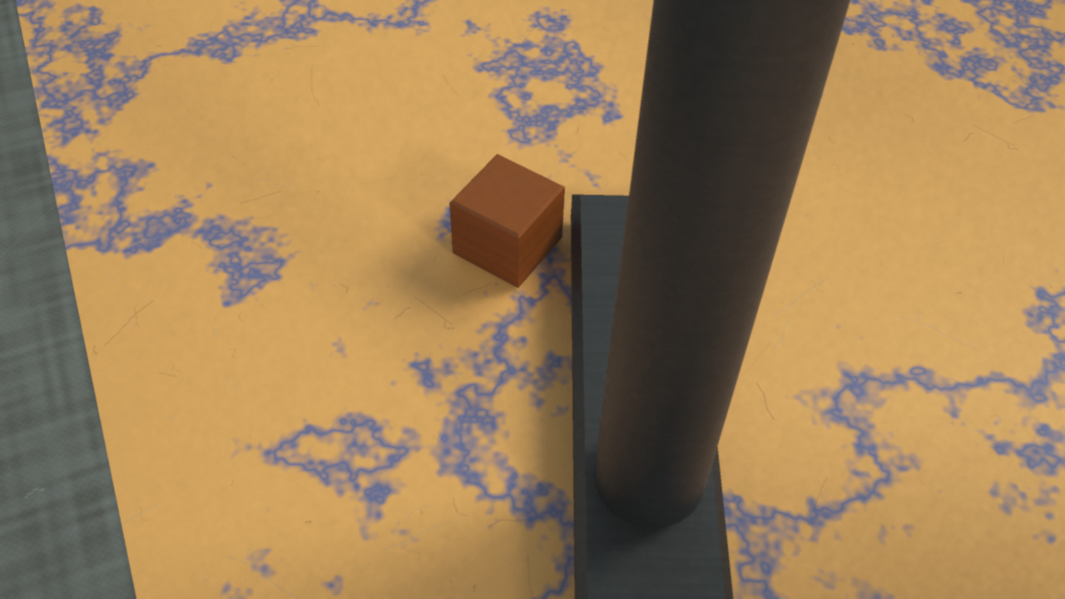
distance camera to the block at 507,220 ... 25 centimeters.
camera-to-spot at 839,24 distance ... 12 centimeters.
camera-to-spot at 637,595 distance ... 21 centimeters.
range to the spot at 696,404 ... 18 centimeters.
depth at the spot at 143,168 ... 29 centimeters.
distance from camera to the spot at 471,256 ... 27 centimeters.
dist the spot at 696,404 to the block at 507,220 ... 9 centimeters.
